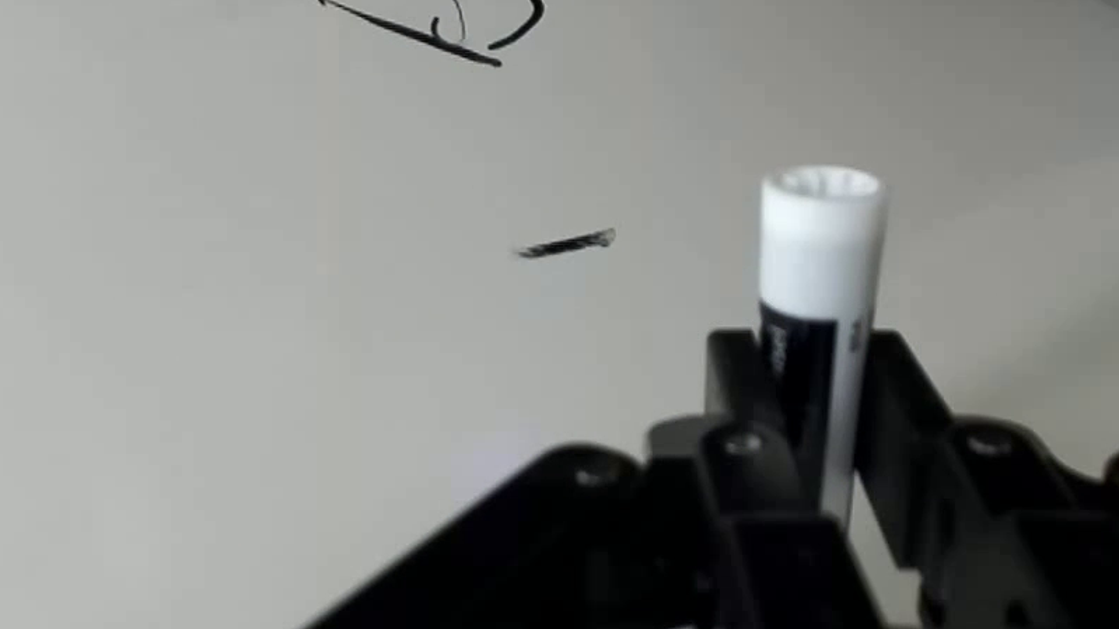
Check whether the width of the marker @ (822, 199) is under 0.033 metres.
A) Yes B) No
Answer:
A
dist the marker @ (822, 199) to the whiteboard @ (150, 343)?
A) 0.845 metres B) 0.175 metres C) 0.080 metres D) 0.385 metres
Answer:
B
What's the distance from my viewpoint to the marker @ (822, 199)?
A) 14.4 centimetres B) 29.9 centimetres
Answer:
A
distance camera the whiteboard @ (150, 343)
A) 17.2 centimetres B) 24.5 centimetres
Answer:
B
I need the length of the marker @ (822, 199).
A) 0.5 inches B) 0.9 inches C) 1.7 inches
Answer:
C
